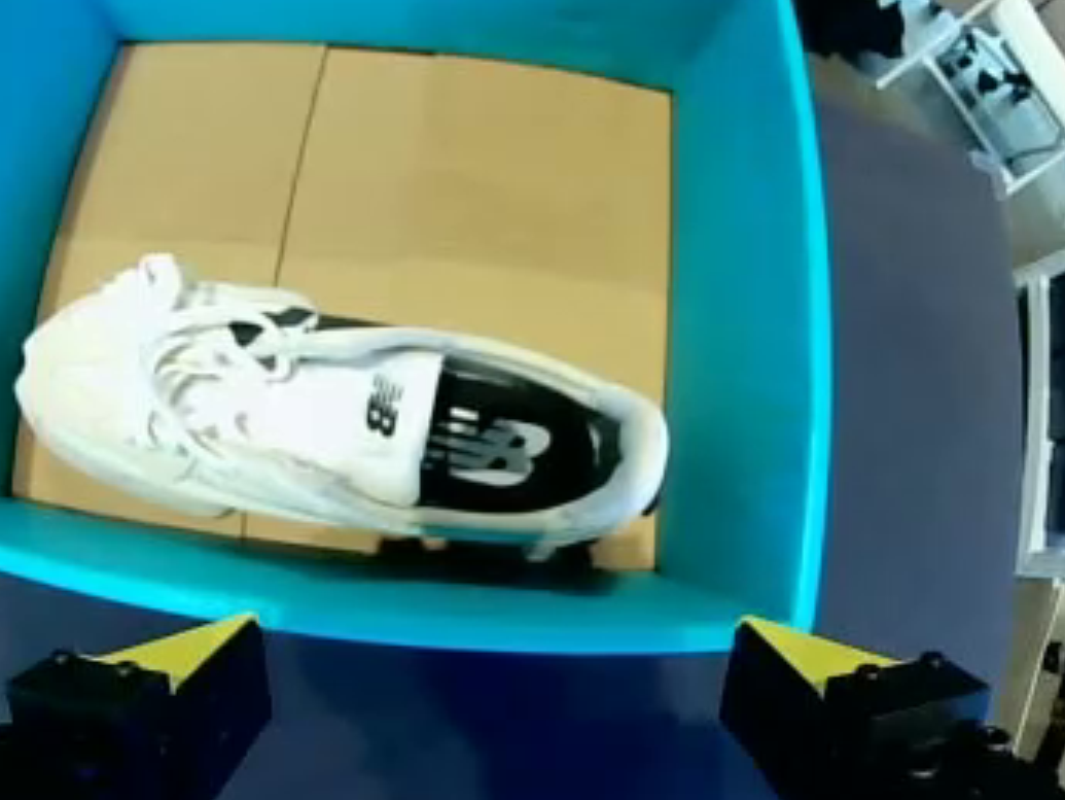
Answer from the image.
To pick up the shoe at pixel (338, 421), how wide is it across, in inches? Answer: 2.8 inches
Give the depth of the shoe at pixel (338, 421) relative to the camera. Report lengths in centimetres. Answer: 21.7 centimetres
